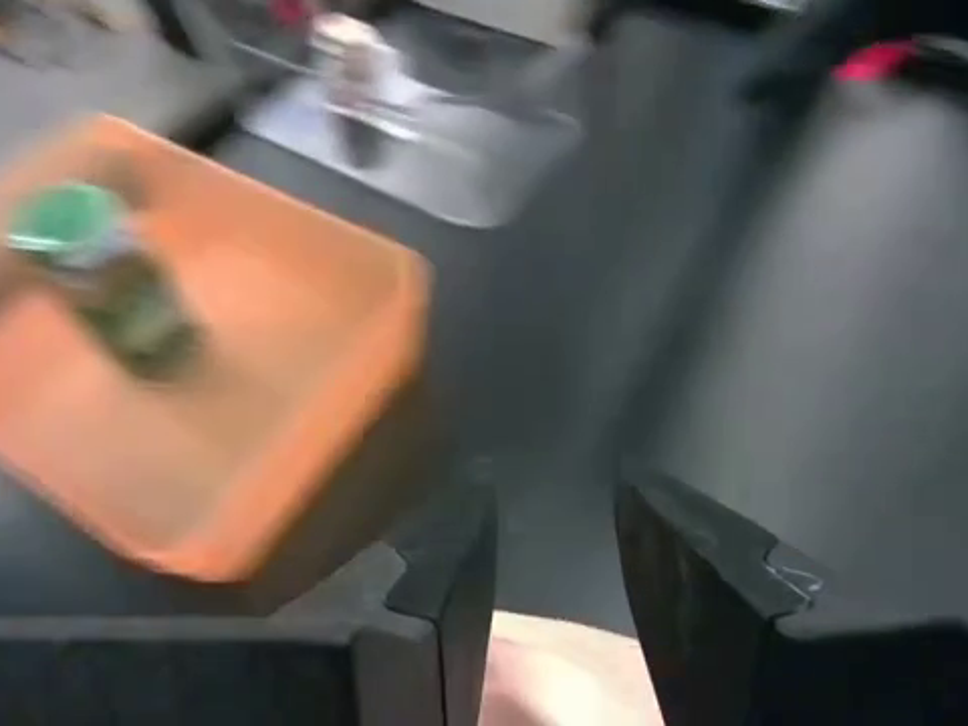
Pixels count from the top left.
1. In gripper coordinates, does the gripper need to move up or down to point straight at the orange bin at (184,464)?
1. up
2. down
2. down
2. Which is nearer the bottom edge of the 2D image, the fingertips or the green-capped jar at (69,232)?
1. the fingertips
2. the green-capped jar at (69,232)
1. the fingertips
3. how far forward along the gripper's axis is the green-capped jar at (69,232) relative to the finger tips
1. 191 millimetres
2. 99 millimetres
1. 191 millimetres
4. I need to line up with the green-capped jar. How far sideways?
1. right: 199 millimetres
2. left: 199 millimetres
2. left: 199 millimetres
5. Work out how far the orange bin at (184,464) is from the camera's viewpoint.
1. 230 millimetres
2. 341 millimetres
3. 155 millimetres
2. 341 millimetres
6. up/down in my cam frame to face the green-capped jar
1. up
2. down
1. up
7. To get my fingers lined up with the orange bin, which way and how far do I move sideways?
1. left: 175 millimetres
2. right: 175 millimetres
1. left: 175 millimetres
